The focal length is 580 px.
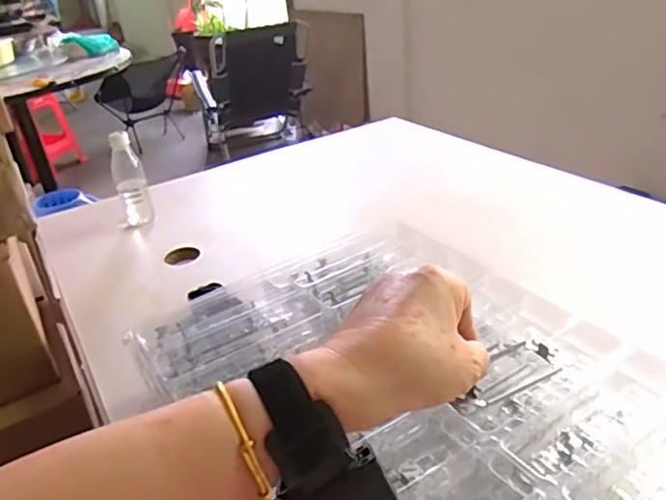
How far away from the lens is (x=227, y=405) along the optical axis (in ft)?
0.91

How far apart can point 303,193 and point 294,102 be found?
1.69 m

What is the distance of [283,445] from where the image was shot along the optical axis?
0.27m

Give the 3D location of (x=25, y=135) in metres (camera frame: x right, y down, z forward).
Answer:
(-1.357, -0.505, 2.559)

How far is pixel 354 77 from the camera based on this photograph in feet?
9.00

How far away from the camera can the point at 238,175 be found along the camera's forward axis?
1275 mm

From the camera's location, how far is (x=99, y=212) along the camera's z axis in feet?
3.66

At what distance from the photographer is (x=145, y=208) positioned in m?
1.08

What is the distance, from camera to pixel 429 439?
463mm

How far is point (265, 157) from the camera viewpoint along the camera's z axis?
1.32 metres

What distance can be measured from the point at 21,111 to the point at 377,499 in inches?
100.46

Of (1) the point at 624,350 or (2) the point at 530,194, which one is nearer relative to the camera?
(1) the point at 624,350

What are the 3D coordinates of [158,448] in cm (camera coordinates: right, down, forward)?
(-7.8, 8.9, 26.0)

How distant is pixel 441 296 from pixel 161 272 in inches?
27.57

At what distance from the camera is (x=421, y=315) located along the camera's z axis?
314 millimetres

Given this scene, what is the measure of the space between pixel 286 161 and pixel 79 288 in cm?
56.2

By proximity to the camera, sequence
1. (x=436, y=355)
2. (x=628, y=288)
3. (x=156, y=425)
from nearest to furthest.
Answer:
1. (x=156, y=425)
2. (x=436, y=355)
3. (x=628, y=288)

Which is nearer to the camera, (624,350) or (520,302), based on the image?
(624,350)

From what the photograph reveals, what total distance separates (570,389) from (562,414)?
0.02 meters

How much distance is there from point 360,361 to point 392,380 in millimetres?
18

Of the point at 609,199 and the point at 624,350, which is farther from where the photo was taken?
the point at 609,199

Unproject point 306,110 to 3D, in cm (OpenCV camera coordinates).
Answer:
(-13.1, -68.9, 286.2)

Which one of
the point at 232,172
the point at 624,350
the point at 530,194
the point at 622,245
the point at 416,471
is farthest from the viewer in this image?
the point at 232,172
